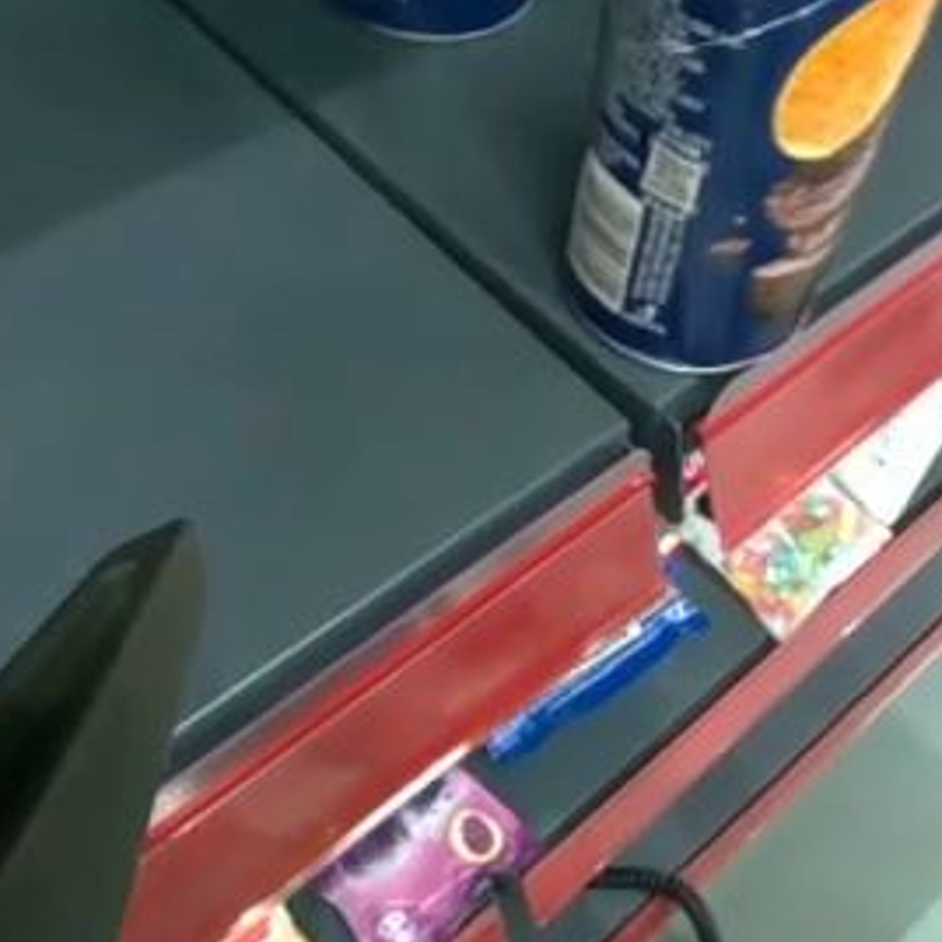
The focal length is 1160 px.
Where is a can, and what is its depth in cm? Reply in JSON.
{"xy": [754, 54], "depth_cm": 21.6}
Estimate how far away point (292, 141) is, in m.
0.311
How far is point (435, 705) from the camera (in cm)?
25.8
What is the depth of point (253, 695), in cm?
23.3
